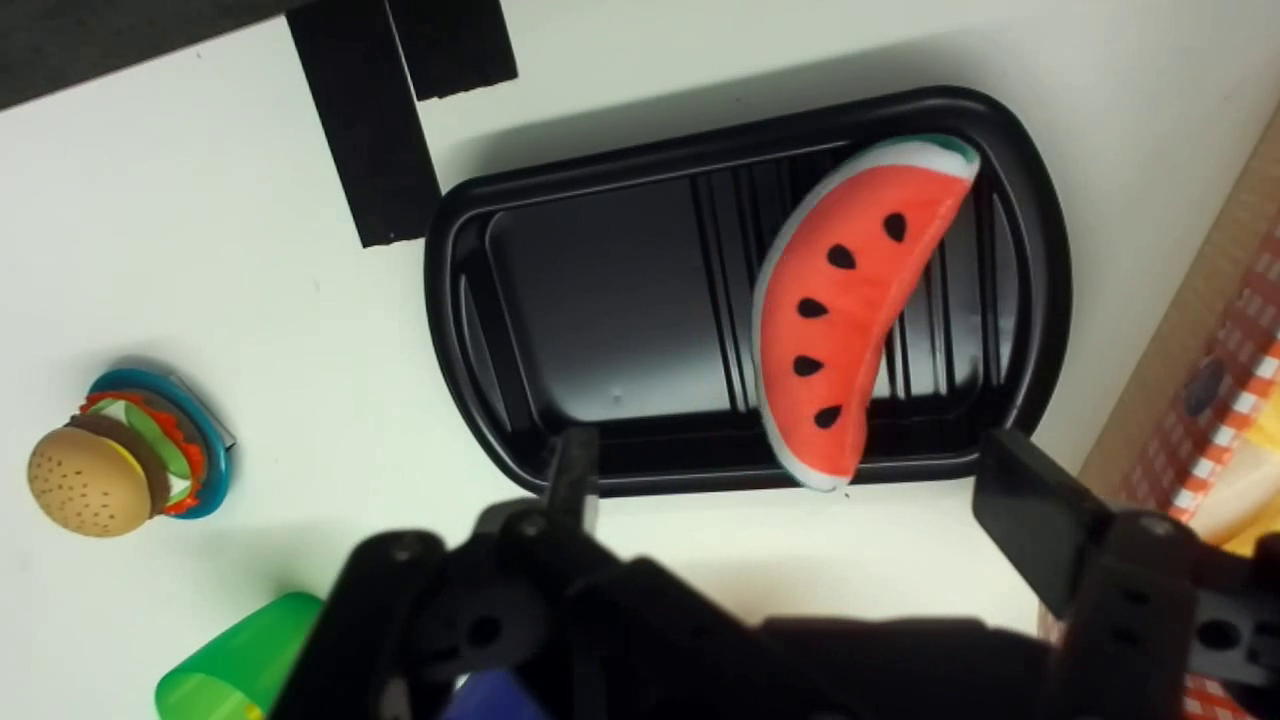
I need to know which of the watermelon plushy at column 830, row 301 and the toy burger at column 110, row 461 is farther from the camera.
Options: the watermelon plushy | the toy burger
the toy burger

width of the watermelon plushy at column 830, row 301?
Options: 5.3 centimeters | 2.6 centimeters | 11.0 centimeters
5.3 centimeters

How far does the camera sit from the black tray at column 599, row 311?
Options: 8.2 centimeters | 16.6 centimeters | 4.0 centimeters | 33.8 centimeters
33.8 centimeters

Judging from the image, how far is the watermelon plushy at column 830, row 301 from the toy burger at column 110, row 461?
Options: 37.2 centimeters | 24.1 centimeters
37.2 centimeters

